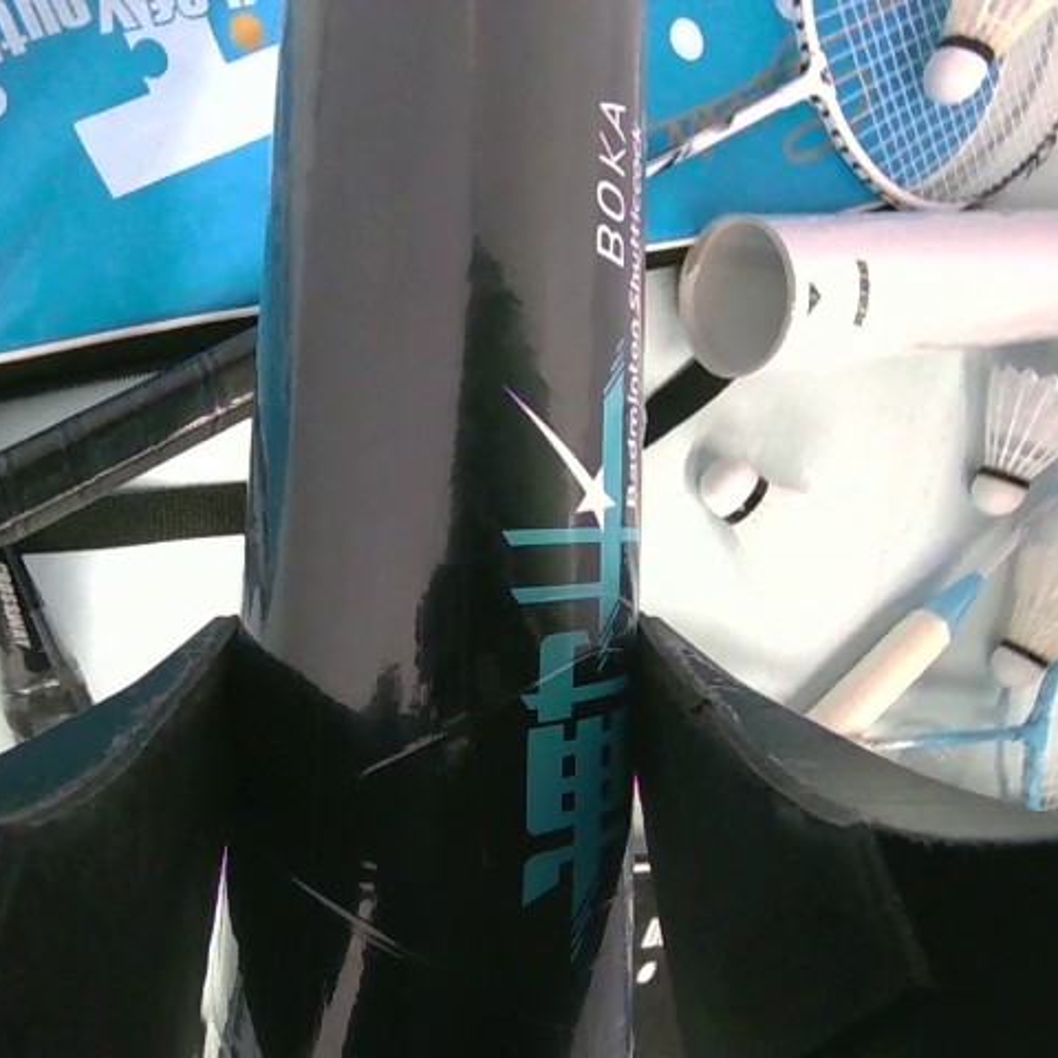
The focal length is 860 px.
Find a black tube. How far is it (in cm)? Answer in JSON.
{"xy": [430, 893], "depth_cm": 11.2}
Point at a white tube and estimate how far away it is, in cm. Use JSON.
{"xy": [779, 292], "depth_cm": 33.7}
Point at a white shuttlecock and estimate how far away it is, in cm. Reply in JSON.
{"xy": [1043, 417], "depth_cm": 46.0}
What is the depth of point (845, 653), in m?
0.459
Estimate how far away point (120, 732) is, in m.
0.094
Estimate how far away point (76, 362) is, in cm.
27.7
